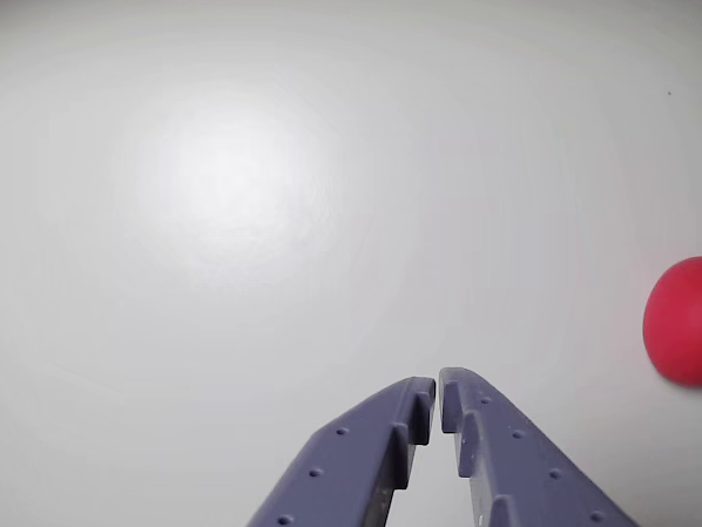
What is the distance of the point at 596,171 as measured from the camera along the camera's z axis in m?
0.30

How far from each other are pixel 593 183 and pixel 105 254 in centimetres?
25.1

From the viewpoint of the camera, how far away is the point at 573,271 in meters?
0.29

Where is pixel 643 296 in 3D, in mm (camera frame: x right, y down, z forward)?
(144, 16, 291)

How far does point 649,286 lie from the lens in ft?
0.95

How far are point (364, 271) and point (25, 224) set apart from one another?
7.68 inches

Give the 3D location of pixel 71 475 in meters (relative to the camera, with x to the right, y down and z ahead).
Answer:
(-0.154, 0.114, 0.297)

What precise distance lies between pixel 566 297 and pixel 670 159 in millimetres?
94

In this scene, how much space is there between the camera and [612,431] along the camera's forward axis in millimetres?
285

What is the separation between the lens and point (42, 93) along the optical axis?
32.7 centimetres

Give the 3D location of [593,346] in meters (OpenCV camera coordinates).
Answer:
(0.116, 0.040, 0.290)

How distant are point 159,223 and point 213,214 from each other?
30 millimetres

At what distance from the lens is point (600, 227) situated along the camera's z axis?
0.29 m

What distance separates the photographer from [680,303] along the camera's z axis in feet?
0.86

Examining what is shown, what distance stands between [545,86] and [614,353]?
13.9cm

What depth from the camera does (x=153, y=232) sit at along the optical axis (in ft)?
1.03

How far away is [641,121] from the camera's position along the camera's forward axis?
29.7 cm

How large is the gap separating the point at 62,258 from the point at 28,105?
0.331ft
